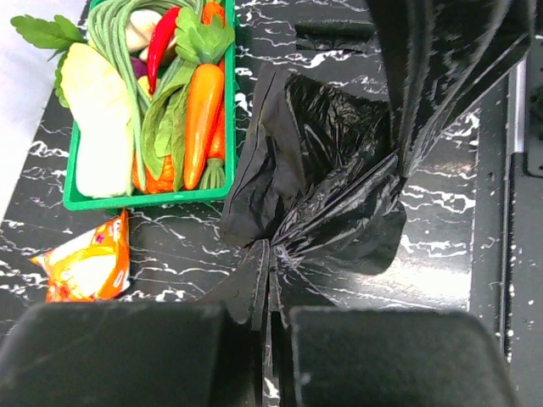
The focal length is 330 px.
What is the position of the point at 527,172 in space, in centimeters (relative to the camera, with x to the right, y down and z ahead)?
(32.1, -4.3, 41.2)

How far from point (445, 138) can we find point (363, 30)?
8.05 inches

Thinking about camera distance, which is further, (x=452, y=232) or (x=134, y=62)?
(x=134, y=62)

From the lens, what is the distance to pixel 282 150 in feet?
0.56

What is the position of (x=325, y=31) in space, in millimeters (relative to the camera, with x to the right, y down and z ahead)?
(82, -273, 512)

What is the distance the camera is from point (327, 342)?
0.114 ft

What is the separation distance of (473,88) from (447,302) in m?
0.31

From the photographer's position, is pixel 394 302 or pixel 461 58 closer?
pixel 461 58

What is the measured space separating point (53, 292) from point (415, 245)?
482mm

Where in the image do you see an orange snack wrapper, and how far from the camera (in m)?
(87, 268), 0.445 m

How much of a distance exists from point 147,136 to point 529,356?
1.692 feet

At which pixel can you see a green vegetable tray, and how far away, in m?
(79, 203), 0.448 m

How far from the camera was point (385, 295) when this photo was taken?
40.8 cm

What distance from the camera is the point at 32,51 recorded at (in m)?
0.56

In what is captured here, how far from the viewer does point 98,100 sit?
447 millimetres

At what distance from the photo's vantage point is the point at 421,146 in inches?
6.38

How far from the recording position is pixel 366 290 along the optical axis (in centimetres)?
41.3

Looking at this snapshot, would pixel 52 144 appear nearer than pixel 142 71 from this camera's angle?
No

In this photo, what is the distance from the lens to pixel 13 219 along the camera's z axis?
1.762 feet

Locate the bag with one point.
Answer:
(333,191)
